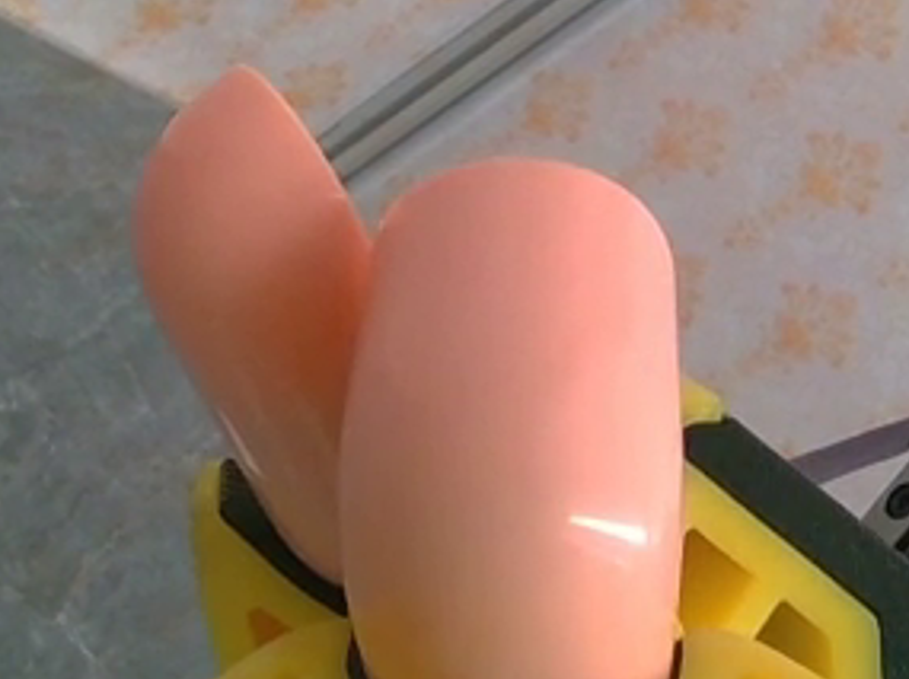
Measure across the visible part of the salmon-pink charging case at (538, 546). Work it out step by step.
Actual size ≈ 2.0 cm
Opposite edges: (342, 546), (680, 546)
Apparent size = 680 − 342 = 338 px
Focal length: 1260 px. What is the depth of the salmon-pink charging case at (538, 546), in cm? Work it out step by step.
Distance = focal length × actual size ÷ apparent size = 1260 × 2.0 ÷ 338 = 7.5 cm
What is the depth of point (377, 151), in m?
0.846
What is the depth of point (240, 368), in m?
0.092
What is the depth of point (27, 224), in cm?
49.3
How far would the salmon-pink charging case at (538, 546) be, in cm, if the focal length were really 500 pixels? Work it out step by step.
Distance = focal length × actual size ÷ apparent size = 500 × 2.0 ÷ 338 = 3.0 cm
